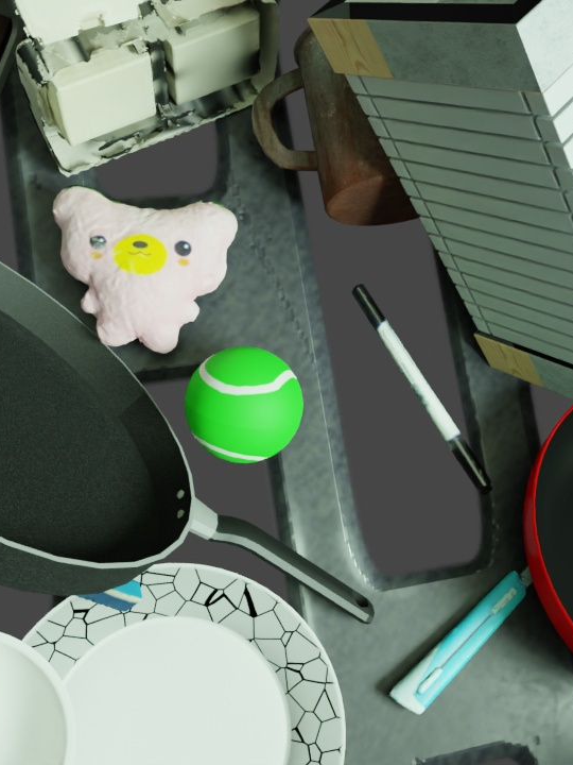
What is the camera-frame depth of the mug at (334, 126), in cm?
58.9
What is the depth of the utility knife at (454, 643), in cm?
57.6
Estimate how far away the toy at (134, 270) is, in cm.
55.7
